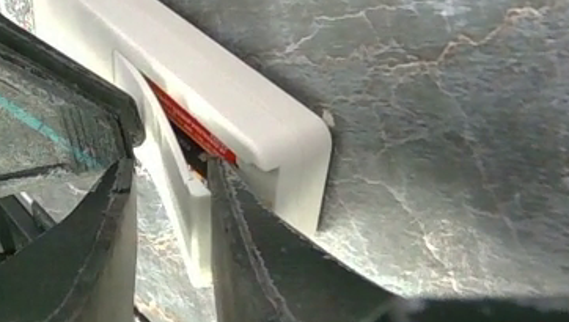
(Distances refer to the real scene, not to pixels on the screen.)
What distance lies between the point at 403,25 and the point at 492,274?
46mm

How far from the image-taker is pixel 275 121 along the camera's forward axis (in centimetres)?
14.1

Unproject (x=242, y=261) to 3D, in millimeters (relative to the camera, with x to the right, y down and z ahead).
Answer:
(-6, 13, 91)

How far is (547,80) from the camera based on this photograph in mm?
105

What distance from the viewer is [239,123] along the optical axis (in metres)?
0.139

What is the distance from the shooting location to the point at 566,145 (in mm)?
107

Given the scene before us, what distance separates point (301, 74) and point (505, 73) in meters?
0.049

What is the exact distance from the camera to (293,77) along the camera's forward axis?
0.151m

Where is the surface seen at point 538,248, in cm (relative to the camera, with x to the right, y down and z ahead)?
(4.0, 1.4, 11.8)

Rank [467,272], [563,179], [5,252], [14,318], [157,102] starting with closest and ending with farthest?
[14,318] < [563,179] < [467,272] < [157,102] < [5,252]

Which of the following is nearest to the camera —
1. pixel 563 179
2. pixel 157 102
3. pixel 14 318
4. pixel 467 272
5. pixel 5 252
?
pixel 14 318

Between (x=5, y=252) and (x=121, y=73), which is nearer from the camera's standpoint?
(x=121, y=73)

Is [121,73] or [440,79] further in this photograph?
[121,73]

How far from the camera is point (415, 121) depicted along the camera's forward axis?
0.128m

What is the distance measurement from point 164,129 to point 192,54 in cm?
2.2

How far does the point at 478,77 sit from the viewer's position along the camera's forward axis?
0.114m

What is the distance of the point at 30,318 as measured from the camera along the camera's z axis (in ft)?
0.216

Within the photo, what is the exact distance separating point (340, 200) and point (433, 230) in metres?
0.025

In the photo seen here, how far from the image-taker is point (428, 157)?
0.129 m

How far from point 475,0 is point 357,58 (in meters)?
0.029

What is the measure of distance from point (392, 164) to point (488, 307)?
10.1 centimetres

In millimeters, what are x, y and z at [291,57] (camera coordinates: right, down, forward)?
(1, -23, 149)

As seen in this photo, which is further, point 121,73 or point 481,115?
point 121,73
